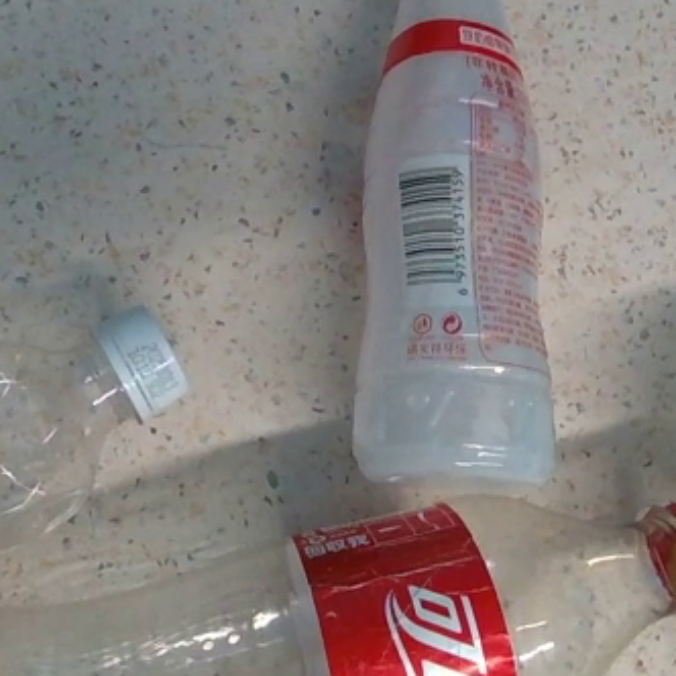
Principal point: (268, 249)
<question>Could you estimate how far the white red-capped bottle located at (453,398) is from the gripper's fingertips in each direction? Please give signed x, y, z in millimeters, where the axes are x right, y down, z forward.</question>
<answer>(46, 4, 111)</answer>
